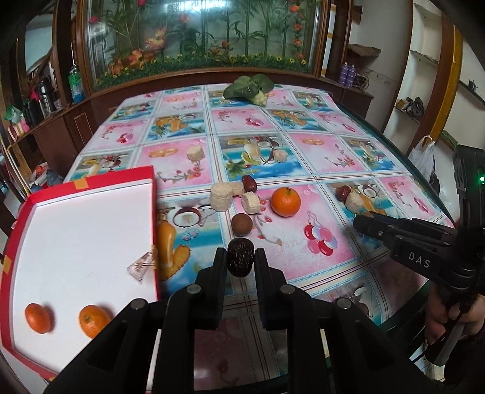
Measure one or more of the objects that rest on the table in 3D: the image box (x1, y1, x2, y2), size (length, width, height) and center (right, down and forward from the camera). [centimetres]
- beige cylindrical piece: [209, 182, 233, 212]; [2.4, 2.4, 2.5]; [-2.4, 0.1, 21.7] cm

